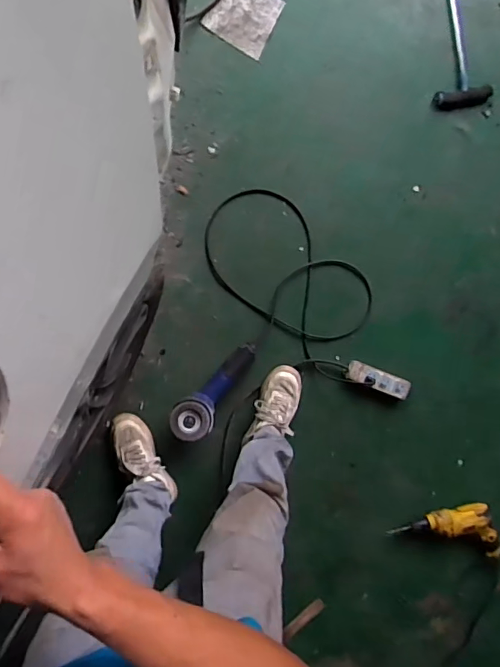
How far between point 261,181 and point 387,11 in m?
0.532

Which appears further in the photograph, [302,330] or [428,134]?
[428,134]

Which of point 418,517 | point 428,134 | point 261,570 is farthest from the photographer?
point 428,134

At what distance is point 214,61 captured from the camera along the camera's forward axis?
1.268m

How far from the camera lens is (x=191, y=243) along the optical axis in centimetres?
123.2

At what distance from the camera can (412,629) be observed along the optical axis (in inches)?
52.12

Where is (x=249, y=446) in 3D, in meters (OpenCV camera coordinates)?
(-0.001, 0.266, 1.115)

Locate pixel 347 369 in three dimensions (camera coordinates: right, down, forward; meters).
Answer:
(0.257, 0.097, 1.263)

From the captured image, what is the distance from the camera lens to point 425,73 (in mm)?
1362

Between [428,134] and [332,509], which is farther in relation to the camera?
[428,134]

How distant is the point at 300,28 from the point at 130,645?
137.0 centimetres

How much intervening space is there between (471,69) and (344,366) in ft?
2.981

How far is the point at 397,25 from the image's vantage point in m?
1.326

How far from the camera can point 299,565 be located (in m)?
1.328

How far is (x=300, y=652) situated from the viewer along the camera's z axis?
1.380 meters

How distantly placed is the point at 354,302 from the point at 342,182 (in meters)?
0.347

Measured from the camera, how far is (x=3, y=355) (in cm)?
36.8

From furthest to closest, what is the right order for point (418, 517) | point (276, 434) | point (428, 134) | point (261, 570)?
point (428, 134)
point (418, 517)
point (276, 434)
point (261, 570)

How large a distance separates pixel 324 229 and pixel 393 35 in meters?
0.534

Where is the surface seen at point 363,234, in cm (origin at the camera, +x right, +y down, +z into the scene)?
(31.8, -27.6, 137.2)

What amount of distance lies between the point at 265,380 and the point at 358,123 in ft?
2.426

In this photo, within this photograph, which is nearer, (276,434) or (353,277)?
(276,434)

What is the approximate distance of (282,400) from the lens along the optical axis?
119.6 centimetres
